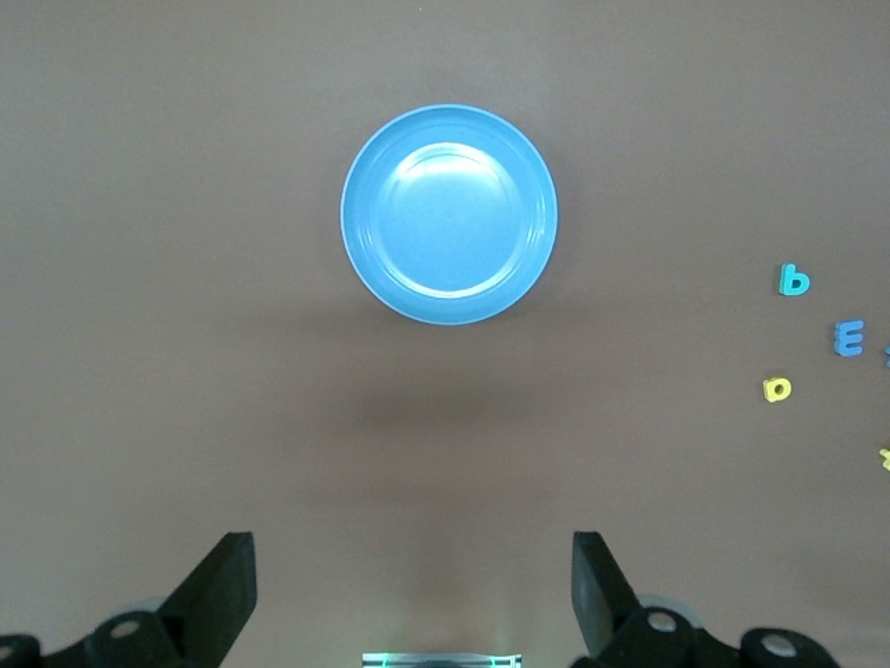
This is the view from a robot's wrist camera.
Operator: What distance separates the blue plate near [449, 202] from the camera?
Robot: 505 mm.
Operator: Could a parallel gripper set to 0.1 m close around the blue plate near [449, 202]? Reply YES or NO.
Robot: NO.
